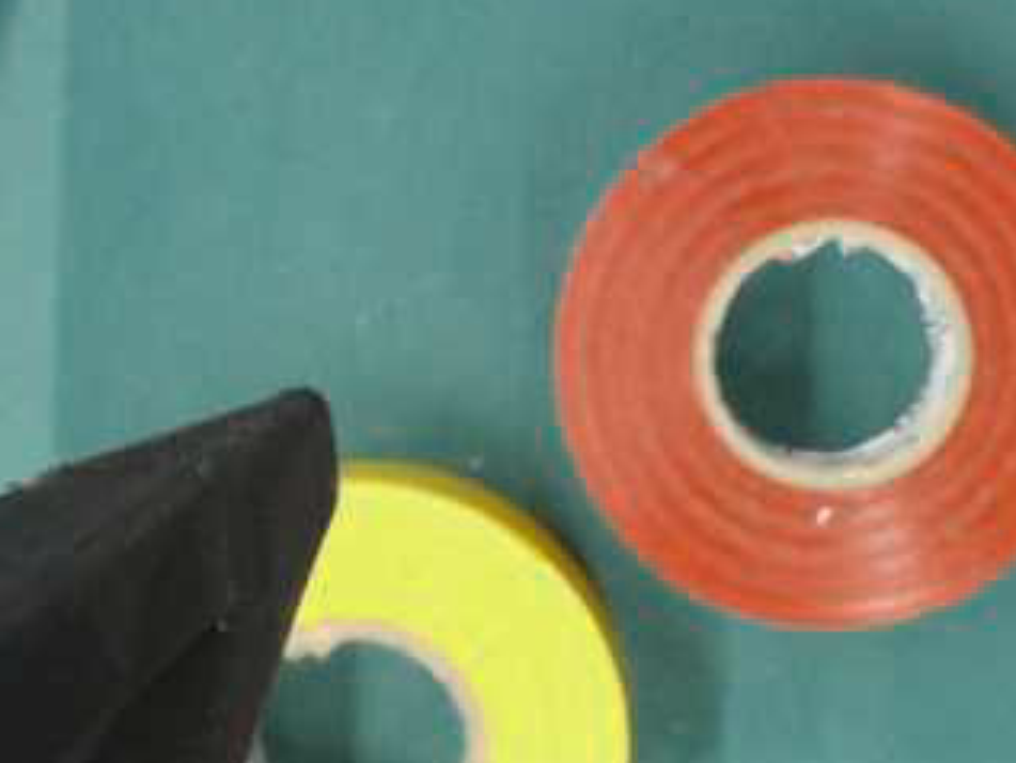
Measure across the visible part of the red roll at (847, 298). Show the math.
Actual span ≈ 7.1 cm
Opposite edges: (720, 603), (931, 98)
Span in the image = √((931 - 720)² + (603 - 98)²) = 547 px
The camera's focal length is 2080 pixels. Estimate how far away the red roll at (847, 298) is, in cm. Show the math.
Distance from the camera = focal length × actual span / span in the image = 2080 × 7.1 / 547 = 27.0 cm
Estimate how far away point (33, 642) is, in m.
0.101
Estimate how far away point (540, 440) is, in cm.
28.5
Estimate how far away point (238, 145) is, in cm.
27.9
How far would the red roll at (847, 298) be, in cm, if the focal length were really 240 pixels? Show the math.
Distance from the camera = focal length × actual span / span in the image = 240 × 7.1 / 547 = 3.1 cm
